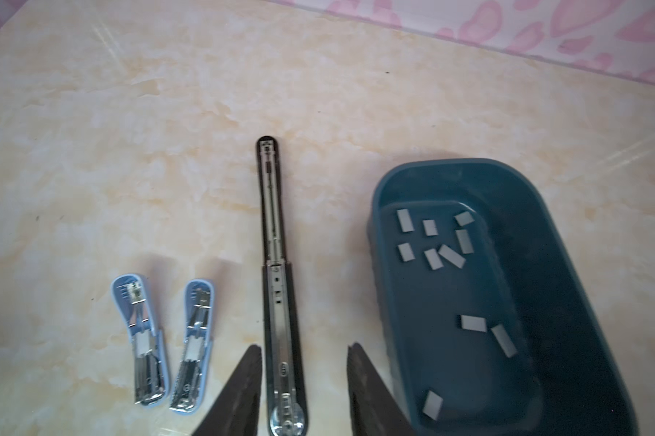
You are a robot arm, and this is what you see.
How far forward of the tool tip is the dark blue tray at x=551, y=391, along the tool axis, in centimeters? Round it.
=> around 7 centimeters
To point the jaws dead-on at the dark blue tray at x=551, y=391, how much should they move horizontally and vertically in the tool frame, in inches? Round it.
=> 9 inches to the right; 6 inches down
